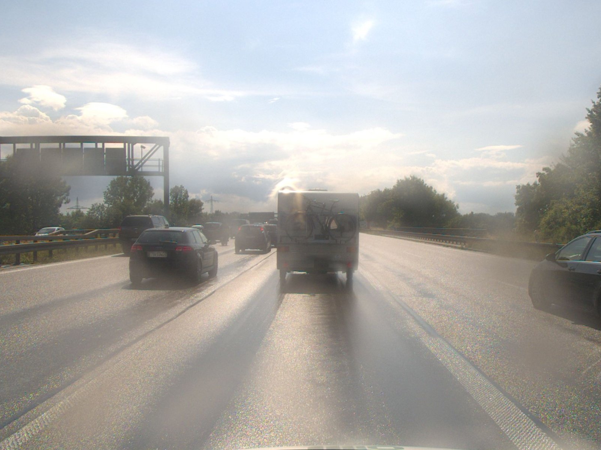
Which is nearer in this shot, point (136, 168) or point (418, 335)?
point (418, 335)

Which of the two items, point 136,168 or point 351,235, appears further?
point 136,168

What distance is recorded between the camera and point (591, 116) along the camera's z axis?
29.6 m

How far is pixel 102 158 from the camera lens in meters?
49.0

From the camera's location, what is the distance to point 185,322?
9.45 meters

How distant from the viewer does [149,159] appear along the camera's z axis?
48840 millimetres

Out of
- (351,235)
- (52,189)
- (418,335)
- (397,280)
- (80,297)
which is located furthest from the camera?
(52,189)

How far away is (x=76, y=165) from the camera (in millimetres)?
49059

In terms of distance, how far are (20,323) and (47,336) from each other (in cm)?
143

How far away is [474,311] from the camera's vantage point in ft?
34.6

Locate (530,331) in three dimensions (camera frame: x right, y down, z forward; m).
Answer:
(3.31, 1.46, 8.63)

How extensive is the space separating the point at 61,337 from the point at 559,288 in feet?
26.3

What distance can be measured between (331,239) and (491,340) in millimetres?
7465

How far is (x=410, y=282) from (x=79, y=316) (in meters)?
8.74

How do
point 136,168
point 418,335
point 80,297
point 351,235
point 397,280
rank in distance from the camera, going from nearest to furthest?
point 418,335 < point 80,297 < point 351,235 < point 397,280 < point 136,168

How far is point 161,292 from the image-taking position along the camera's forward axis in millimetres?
13689

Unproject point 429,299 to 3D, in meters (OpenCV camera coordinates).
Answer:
(2.70, 1.47, 12.57)

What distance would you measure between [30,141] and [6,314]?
137ft

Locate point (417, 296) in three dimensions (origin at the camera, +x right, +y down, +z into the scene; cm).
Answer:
(251, 147, 1299)

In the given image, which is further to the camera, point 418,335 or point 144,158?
point 144,158

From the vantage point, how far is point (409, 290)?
46.6ft

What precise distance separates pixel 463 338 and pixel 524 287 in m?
7.67

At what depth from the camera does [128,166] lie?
47.9 metres
